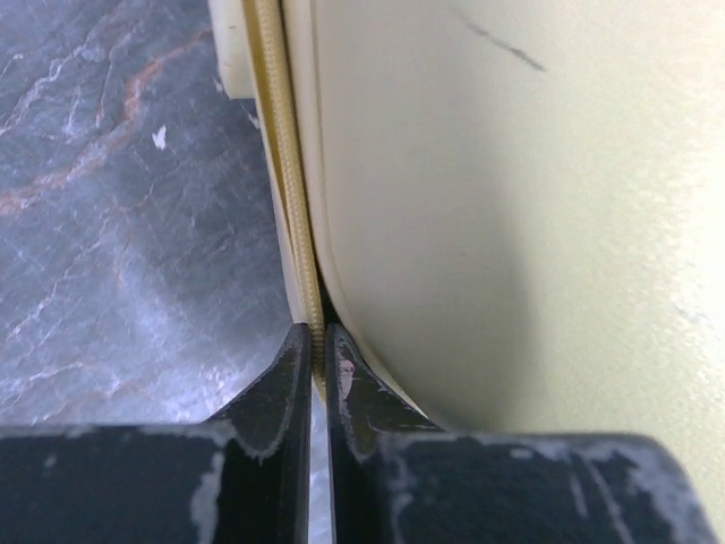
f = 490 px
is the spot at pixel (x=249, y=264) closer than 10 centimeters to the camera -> No
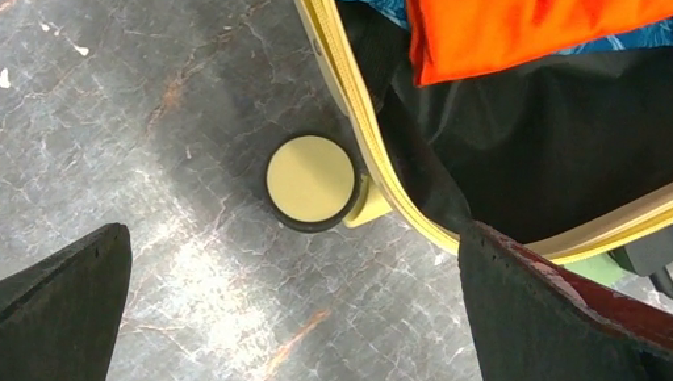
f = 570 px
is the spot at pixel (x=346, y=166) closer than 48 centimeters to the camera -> Yes
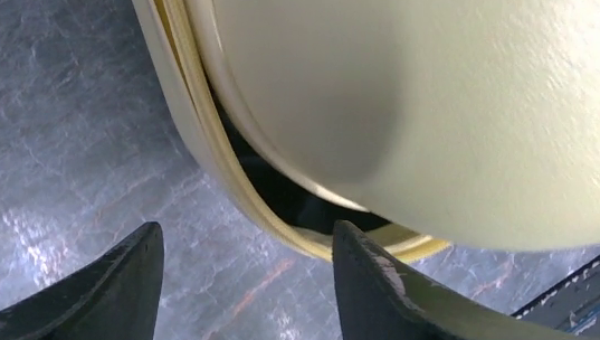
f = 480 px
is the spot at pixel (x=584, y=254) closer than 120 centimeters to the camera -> Yes
